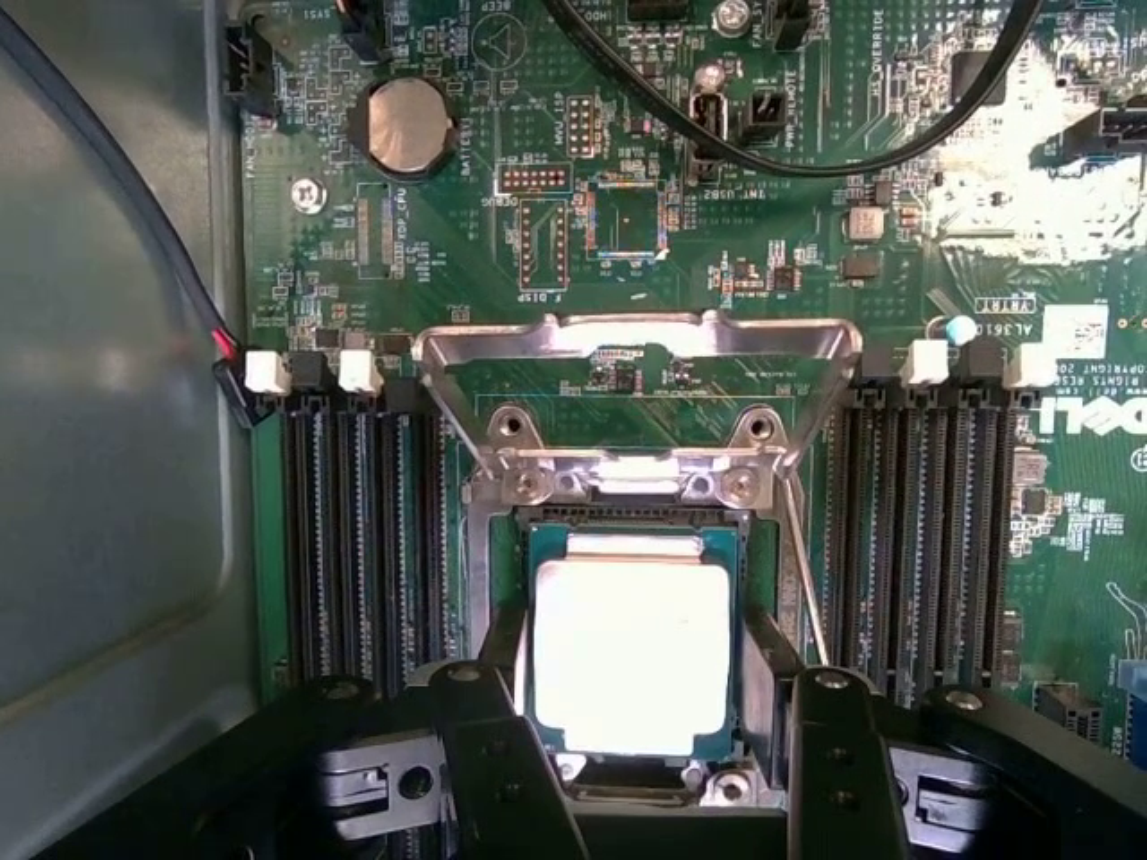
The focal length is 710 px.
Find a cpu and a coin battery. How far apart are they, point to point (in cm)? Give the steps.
Cpu: at (631, 654), depth ≈ 15.1 cm
Coin battery: at (407, 126), depth ≈ 15.5 cm
Difference across the image ≈ 12.6 cm
Depth difference = 15.5 - 15.1 = 0.4 cm
Straight-line distance = sqrt(difference across the image^2 + depth difference^2) = sqrt(12.6^2 + 0.4^2) = 12.6 cm
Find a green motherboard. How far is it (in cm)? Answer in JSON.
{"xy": [450, 251], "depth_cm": 16.2}
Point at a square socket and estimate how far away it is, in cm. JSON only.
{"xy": [739, 522], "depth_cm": 15.6}
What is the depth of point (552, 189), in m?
0.159
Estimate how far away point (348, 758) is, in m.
0.091
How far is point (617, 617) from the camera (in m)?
0.151
